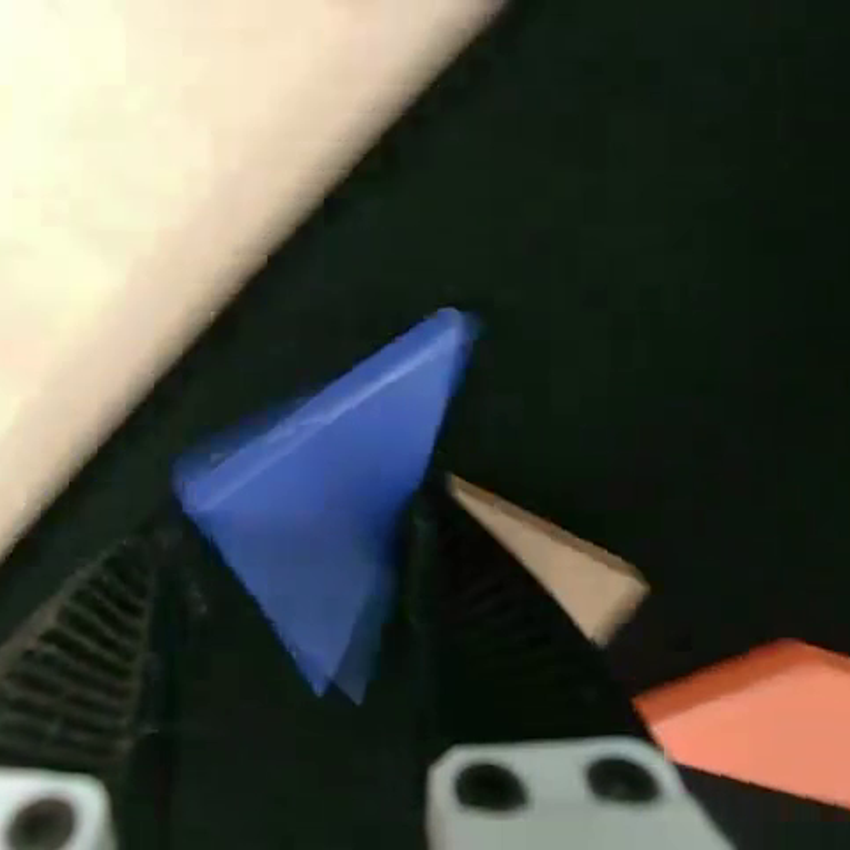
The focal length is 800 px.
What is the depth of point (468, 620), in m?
0.098
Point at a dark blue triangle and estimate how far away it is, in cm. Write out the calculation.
Position in the image: (324, 507)
Edge pixels: (205, 446), (405, 507)
Apparent span = sqrt((405 - 205)^2 + (507 - 446)^2) = 209 px
Actual span: about 3.0 cm
Distance = focal length * actual span / apparent span = 800 * 3.0 / 209 = 11.5 cm
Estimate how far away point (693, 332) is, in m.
0.113
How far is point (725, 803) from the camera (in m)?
0.146
